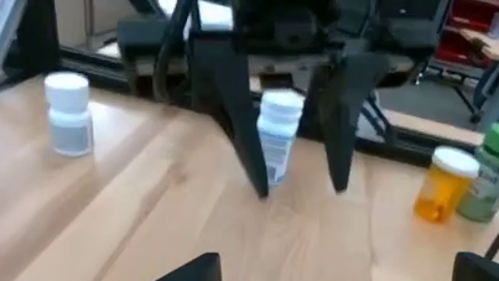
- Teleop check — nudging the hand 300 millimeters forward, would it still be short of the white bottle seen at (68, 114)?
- no
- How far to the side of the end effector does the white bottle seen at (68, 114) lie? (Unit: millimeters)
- Approximately 211 millimeters left.
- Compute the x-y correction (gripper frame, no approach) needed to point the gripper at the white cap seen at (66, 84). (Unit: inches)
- It's 8.1 inches left and 1.1 inches up in the gripper's frame.
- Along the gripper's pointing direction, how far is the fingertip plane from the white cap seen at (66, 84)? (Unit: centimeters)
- 25.1 centimeters along the approach axis.
